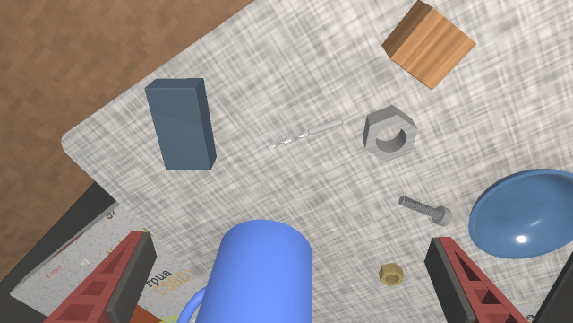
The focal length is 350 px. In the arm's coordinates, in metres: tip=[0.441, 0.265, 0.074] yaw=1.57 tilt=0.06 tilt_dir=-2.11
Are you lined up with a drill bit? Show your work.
Drill bit: at (309, 132)
Where the gripper would land: (302, 101)
Gap right in the image ≈ 0.005 m
Gap up in the image ≈ -0.022 m
Image right, in the arm's axes = (cos(yaw), sin(yaw)) = (cos(1.57), sin(1.57)) = (0.001, 1.000)
Image up, in the arm's axes = (-sin(yaw), cos(yaw)) = (-1.000, 0.001)
Move = gap right × image right + gap up × image up = 0.005 × (0.001, 1.000) + (-0.022) × (-1.000, 0.001) = (0.022, 0.005) m
Target = tip + move = (0.441, 0.265) + (0.022, 0.005) = (0.463, 0.270) m
Length of the move = √(0.022² + 0.005²) = 0.023 m
Lined up (within 0.02 m)? 0.023 ≥ 0.02, so no
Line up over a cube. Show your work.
Cube: at (427, 44)
Where the gripper would land: (302, 101)
Gap right in the image ≈ 0.067 m
Gap up in the image ≈ 0.048 m
Image right, in the arm's axes = (cos(yaw), sin(yaw)) = (cos(1.57), sin(1.57)) = (0.001, 1.000)
Image up, in the arm's axes = (-sin(yaw), cos(yaw)) = (-1.000, 0.001)
Move = gap right × image right + gap up × image up = 0.067 × (0.001, 1.000) + 0.048 × (-1.000, 0.001) = (-0.048, 0.067) m
Target = tip + move = (0.441, 0.265) + (-0.048, 0.067) = (0.393, 0.332) m
Length of the move = √((-0.048)² + 0.067²) = 0.082 m
Already lined up (within 0.02 m)? 0.082 ≥ 0.02, so no
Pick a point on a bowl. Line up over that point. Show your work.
Bowl: at (524, 214)
Where the gripper would land: (302, 101)
Gap right in the image ≈ 0.180 m
Gap up in the image ≈ -0.089 m
Image right, in the arm's axes = (cos(yaw), sin(yaw)) = (cos(1.57), sin(1.57)) = (0.001, 1.000)
Image up, in the arm's axes = (-sin(yaw), cos(yaw)) = (-1.000, 0.001)
Move = gap right × image right + gap up × image up = 0.180 × (0.001, 1.000) + (-0.089) × (-1.000, 0.001) = (0.089, 0.180) m
Target = tip + move = (0.441, 0.265) + (0.089, 0.180) = (0.530, 0.445) m
Length of the move = √(0.089² + 0.180²) = 0.201 m
Already lined up (within 0.02 m)? 0.201 ≥ 0.02, so no
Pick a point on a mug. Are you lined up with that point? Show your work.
Mug: at (257, 277)
Where the gripper would land: (302, 101)
Gap right in the image ≈ -0.028 m
Gap up in the image ≈ -0.113 m
Image right, in the arm's axes = (cos(yaw), sin(yaw)) = (cos(1.57), sin(1.57)) = (0.001, 1.000)
Image up, in the arm's axes = (-sin(yaw), cos(yaw)) = (-1.000, 0.001)
Move = gap right × image right + gap up × image up = -0.028 × (0.001, 1.000) + (-0.113) × (-1.000, 0.001) = (0.113, -0.028) m
Target = tip + move = (0.441, 0.265) + (0.113, -0.028) = (0.554, 0.237) m
Length of the move = √(0.113² + (-0.028)²) = 0.116 m
Lined up (within 0.02 m)? 0.116 ≥ 0.02, so no
